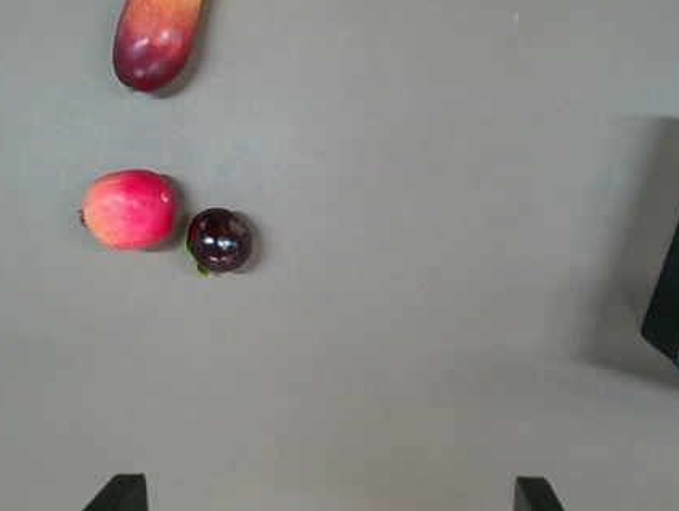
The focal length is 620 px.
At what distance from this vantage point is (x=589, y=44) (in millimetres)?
587

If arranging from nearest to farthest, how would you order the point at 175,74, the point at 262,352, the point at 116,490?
the point at 116,490, the point at 175,74, the point at 262,352

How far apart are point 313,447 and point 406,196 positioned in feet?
0.888

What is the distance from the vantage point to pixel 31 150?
24.92 inches

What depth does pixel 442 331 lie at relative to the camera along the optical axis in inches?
24.20

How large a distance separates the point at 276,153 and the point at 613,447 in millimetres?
448

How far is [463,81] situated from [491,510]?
0.431 metres

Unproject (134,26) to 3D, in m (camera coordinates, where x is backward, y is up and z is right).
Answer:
(-0.562, 0.202, -0.181)

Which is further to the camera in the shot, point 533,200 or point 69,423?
point 69,423

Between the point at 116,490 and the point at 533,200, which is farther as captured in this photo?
the point at 533,200

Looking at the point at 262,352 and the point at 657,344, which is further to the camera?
the point at 262,352

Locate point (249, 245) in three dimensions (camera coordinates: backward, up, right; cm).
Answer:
(-58.7, 0.9, -8.3)

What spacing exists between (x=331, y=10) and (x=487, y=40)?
152 mm

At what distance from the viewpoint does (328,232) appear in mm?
616

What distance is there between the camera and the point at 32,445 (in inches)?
25.80

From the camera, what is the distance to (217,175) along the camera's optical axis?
62.1 centimetres

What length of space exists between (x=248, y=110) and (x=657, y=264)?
1.407 ft

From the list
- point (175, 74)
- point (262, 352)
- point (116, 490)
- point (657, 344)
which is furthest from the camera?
point (262, 352)

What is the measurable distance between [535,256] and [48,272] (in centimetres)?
48.7

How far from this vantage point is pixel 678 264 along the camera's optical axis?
0.559 metres

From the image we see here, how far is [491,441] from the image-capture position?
24.35 inches

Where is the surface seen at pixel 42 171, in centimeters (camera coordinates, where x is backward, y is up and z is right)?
(-63.4, 8.4, -29.5)

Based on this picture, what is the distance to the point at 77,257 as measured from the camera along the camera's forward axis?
637mm
